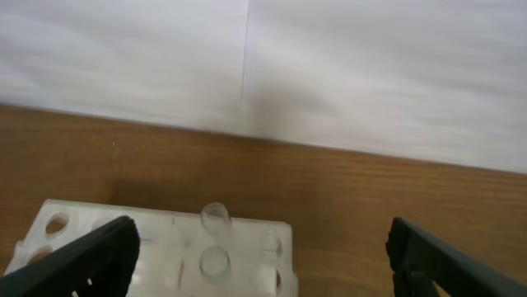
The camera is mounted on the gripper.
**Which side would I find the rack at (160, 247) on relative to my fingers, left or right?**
left

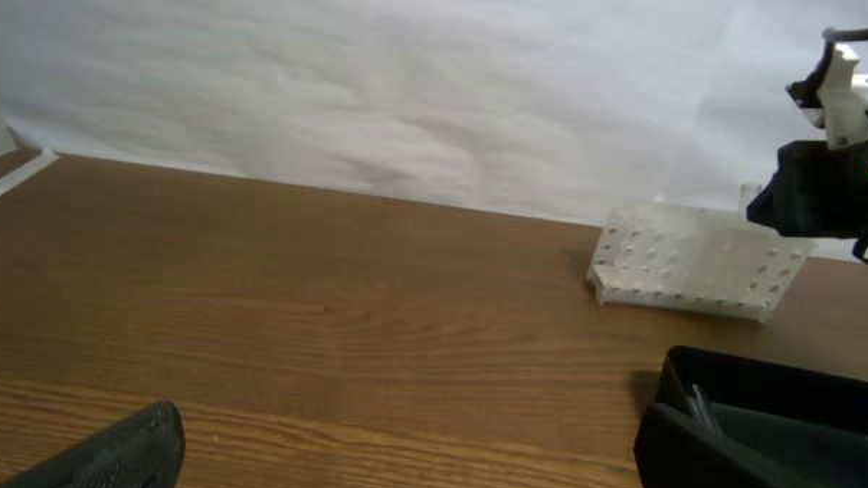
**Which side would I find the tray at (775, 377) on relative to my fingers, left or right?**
right

